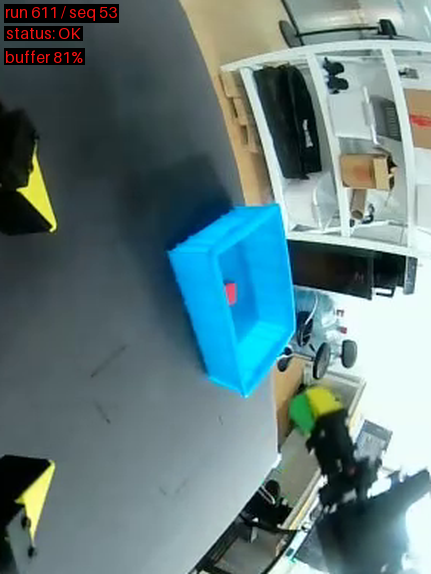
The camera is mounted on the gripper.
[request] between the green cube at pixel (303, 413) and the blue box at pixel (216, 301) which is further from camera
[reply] the blue box
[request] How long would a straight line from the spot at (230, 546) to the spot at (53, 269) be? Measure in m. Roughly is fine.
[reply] ~1.72 m
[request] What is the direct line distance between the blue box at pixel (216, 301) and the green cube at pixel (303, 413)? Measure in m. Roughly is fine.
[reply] ~0.16 m
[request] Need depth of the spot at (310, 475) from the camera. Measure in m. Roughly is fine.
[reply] ~2.49 m
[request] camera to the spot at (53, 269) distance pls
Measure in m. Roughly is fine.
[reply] ~0.25 m
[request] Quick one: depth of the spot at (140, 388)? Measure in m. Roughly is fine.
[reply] ~0.35 m
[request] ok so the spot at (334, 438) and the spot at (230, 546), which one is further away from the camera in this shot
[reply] the spot at (230, 546)
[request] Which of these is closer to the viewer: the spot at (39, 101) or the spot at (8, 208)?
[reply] the spot at (8, 208)
